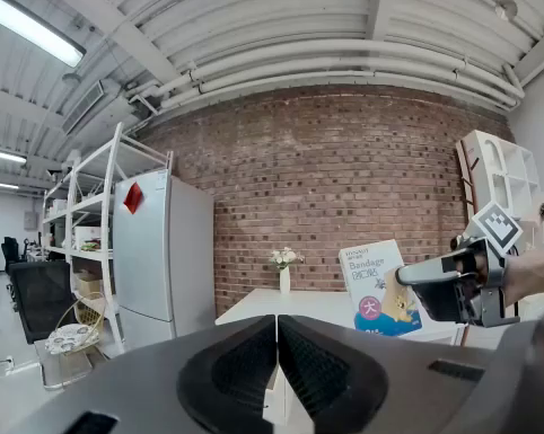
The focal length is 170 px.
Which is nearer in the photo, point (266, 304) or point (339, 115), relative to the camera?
point (266, 304)

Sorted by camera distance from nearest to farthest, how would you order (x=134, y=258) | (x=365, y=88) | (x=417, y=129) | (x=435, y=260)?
1. (x=435, y=260)
2. (x=134, y=258)
3. (x=417, y=129)
4. (x=365, y=88)

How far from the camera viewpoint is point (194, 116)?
5.519 ft

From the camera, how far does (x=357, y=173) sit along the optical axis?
1236 mm

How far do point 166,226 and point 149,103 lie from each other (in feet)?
5.425

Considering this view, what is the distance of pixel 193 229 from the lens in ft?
3.632

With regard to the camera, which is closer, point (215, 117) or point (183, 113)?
point (215, 117)

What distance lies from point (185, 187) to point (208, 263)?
0.599 metres

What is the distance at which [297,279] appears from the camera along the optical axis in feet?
4.054

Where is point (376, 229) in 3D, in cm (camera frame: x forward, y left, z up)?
(115.1, -78.3, -8.2)

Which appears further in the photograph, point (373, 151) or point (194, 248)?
point (373, 151)

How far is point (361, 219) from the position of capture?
118.6 cm

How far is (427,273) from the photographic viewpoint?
0.162 meters

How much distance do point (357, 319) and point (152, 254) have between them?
100.8 cm

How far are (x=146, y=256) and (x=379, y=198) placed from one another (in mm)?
1621

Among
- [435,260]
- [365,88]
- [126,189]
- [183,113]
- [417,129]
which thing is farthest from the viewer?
[183,113]

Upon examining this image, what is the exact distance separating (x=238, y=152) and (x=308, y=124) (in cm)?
65.7

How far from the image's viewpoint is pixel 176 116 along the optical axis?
5.768 ft

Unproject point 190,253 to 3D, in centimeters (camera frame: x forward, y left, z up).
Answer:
(105.1, 54.4, -23.2)

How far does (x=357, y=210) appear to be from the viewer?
1.202 metres

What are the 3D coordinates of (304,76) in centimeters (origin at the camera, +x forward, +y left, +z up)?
(126.2, -26.8, 123.9)

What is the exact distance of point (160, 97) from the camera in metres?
1.473

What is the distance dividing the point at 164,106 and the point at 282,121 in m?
1.276
